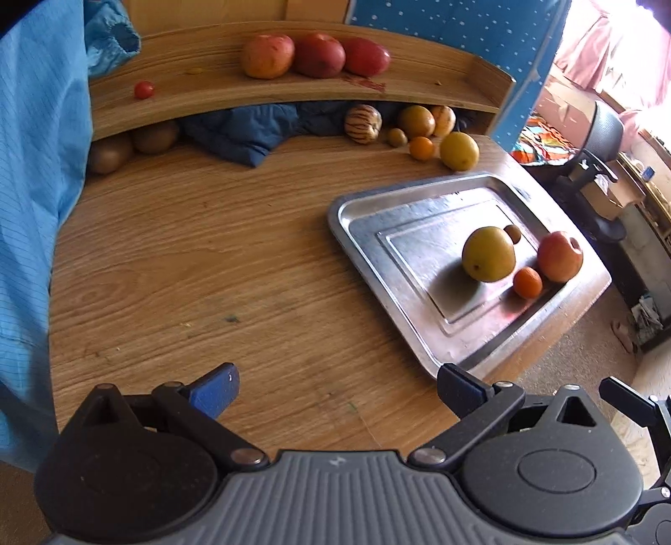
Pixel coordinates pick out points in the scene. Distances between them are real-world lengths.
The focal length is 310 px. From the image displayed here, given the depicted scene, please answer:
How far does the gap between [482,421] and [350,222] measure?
0.243m

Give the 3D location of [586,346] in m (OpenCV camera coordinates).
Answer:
(1.348, 0.306, 1.269)

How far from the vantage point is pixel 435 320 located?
257mm

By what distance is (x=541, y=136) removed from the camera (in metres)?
1.629

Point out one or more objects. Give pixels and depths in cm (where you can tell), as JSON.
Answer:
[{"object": "kiwi", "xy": [513, 234]}, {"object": "reddish apple", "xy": [560, 257], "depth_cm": 28.7}, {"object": "blue garment", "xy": [38, 168]}, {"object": "cherry tomato", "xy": [144, 89], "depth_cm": 24.3}, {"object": "metal tray", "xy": [369, 218], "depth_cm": 30.2}, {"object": "blue cloth", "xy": [243, 130], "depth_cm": 29.8}]

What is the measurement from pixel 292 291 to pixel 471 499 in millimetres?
210

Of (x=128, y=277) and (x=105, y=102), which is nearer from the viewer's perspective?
(x=128, y=277)

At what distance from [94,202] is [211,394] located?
28.4 cm

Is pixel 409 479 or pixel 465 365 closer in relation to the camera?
pixel 409 479

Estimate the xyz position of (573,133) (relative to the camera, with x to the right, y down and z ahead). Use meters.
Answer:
(1.893, -1.262, 1.725)

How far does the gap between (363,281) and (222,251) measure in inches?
4.85

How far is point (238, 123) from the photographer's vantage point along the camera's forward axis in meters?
0.293

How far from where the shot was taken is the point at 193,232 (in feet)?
0.830

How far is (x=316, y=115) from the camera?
0.354 meters

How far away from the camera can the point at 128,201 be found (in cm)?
25.5

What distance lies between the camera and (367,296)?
0.256 metres

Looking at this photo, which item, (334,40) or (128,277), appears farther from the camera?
(334,40)

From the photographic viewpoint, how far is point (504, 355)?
0.236 m
